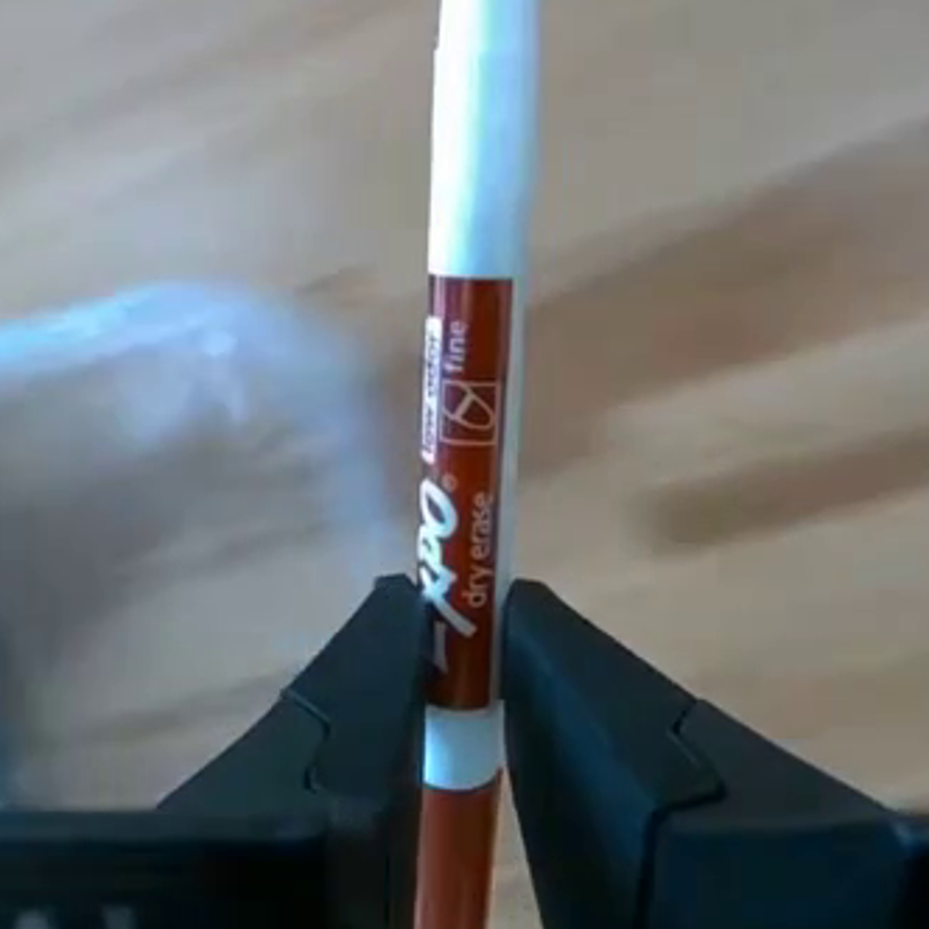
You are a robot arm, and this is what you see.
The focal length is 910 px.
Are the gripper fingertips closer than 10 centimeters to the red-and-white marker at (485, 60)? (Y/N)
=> Y
